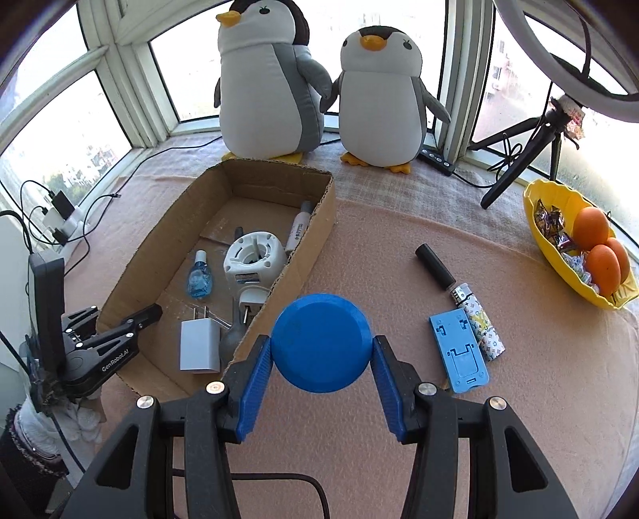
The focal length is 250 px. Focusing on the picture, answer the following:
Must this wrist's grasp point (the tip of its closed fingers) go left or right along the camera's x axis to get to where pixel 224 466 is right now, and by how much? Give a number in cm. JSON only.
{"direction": "left", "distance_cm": 2.6}

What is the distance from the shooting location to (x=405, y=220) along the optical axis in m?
0.276

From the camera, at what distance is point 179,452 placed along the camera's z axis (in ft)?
0.542

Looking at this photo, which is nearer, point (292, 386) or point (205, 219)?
point (292, 386)

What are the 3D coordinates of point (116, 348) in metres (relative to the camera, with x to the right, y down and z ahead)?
(-0.168, 0.059, 0.145)

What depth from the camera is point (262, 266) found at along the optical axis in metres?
0.191

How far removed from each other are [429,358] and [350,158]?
29.4cm

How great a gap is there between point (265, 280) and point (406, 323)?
5.21 inches

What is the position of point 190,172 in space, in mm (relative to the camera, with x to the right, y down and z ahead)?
(-247, -198, 389)

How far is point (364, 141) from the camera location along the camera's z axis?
29.8cm

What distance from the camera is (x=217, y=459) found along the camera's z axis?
0.045m

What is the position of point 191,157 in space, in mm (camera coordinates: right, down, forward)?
(-273, -254, 424)

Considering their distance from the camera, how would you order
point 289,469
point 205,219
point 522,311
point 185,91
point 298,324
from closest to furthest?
1. point 298,324
2. point 289,469
3. point 522,311
4. point 205,219
5. point 185,91

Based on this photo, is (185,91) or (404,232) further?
(185,91)

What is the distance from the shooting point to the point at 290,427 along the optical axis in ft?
0.590

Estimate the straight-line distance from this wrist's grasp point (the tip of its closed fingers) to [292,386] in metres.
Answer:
0.094

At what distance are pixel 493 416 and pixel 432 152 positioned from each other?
16.05 inches

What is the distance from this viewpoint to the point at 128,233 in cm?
32.6

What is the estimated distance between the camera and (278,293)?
181 millimetres

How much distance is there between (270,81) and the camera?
0.822 ft

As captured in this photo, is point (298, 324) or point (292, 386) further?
point (292, 386)

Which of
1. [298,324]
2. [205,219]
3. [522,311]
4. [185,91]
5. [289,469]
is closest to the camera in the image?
[298,324]

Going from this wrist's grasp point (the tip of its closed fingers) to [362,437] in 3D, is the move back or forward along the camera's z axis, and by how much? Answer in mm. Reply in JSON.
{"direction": "forward", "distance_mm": 42}

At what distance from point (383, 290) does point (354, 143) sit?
21.3 centimetres

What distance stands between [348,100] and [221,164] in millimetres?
186

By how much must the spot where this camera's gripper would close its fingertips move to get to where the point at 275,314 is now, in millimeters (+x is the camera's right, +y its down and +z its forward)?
(-37, -8, 60)

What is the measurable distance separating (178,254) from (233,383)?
0.802ft
